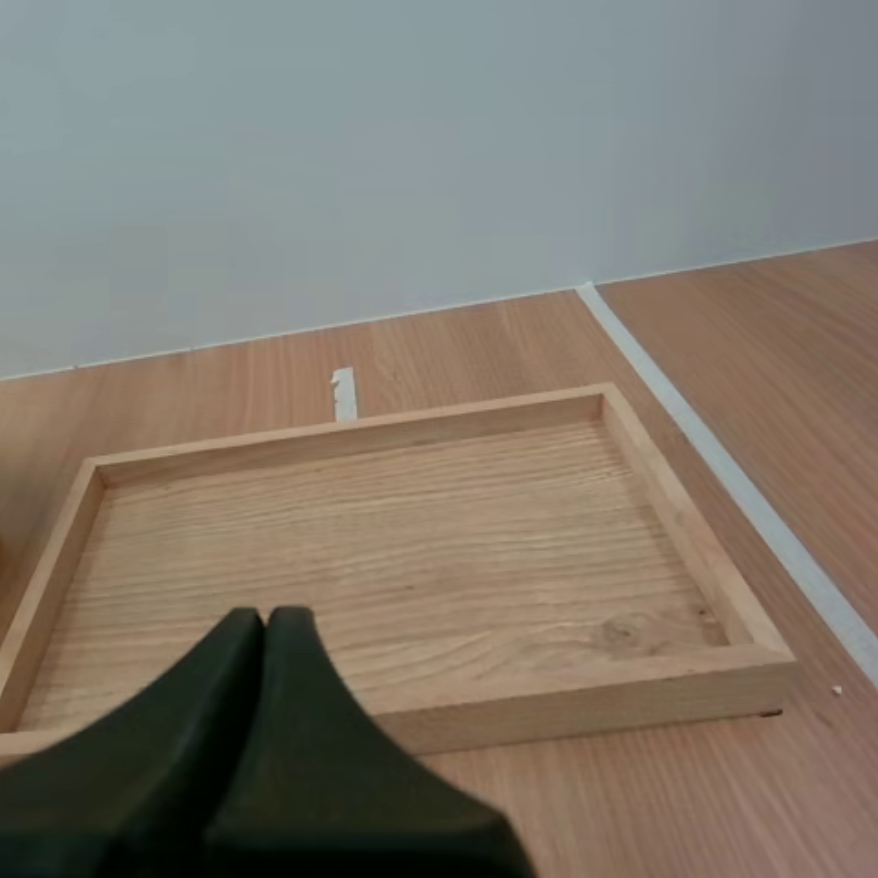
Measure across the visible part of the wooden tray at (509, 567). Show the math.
Actual size ≈ 26.1 cm
Edges: (9, 630), (719, 544)
Size in the image = sqrt((719 - 9)^2 + (630 - 544)^2) = 715 px
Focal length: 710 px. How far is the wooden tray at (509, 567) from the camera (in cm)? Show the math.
Depth = focal length * actual size / size in the image = 710 * 26.1 / 715 = 25.9 cm
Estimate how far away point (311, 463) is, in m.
0.344
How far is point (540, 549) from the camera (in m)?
0.278
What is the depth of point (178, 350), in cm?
49.0
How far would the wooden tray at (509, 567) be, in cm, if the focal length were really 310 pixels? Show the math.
Depth = focal length * actual size / size in the image = 310 * 26.1 / 715 = 11.3 cm
